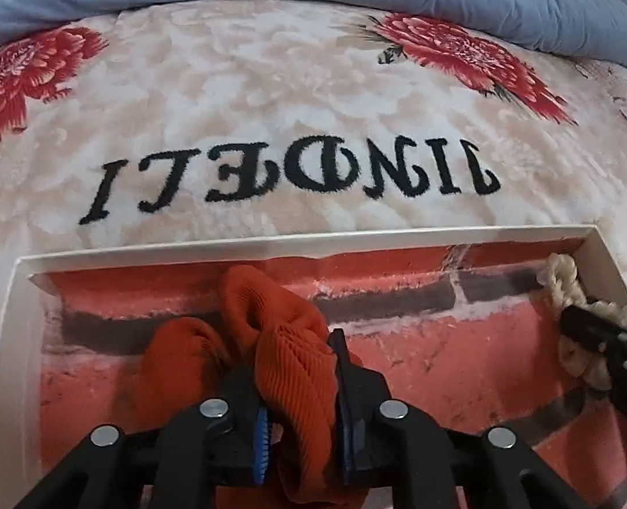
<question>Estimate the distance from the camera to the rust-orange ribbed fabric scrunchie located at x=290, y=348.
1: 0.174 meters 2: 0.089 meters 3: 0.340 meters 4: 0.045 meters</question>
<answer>2</answer>
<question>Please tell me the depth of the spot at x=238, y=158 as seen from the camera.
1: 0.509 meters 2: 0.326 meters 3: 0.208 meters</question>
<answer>3</answer>
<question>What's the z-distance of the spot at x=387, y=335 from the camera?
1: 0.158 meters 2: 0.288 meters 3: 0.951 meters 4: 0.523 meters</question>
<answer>1</answer>
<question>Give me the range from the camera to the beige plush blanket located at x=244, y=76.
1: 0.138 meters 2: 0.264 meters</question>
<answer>2</answer>
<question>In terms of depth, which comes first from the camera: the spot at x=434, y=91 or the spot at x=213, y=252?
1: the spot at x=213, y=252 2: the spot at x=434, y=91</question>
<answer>1</answer>
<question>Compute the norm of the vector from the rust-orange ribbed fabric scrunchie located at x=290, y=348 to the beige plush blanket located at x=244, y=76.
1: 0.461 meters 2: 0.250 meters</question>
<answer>2</answer>
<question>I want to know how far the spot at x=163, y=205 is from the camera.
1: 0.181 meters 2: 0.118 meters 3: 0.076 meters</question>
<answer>1</answer>
